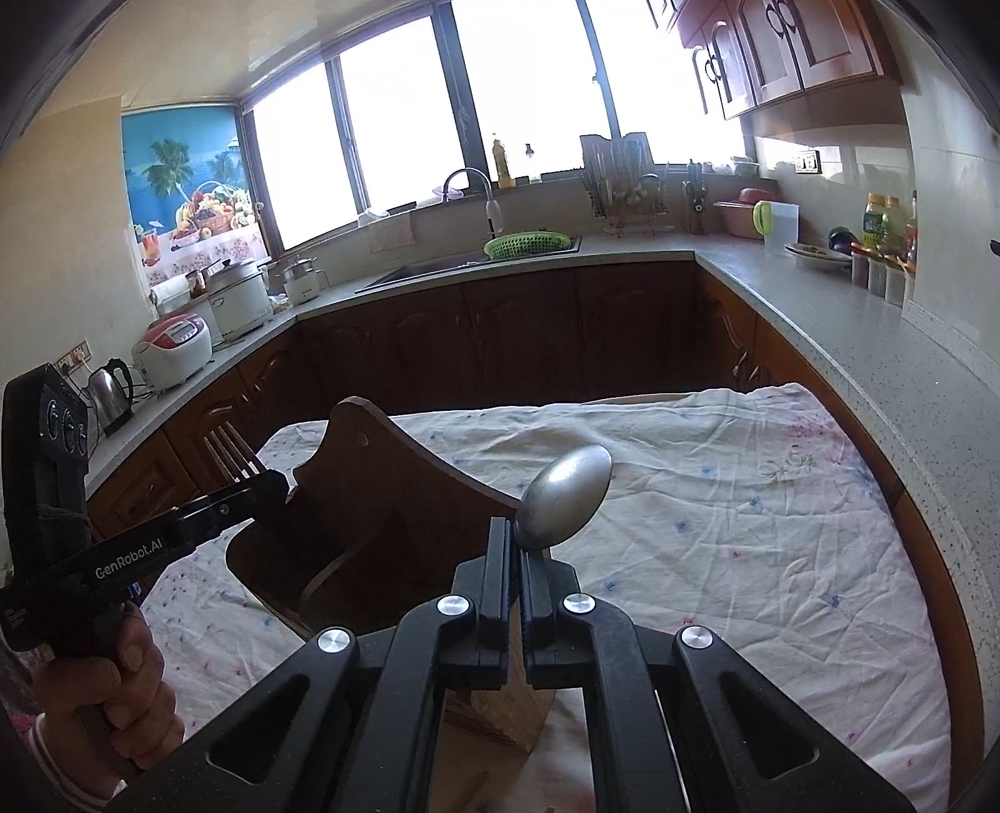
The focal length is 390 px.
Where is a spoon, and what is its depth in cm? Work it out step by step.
Location: (564, 495)
Endpoints: (517, 544), (608, 452)
Size in pixels = √((608 - 517)² + (544 - 452)²) = 129 px
Physical size ≈ 3.7 cm
Distance = focal length × physical size / size in pixels = 390 × 3.7 / 129 = 11.2 cm
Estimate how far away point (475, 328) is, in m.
1.196
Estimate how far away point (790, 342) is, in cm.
43.6
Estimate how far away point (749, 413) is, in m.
0.358
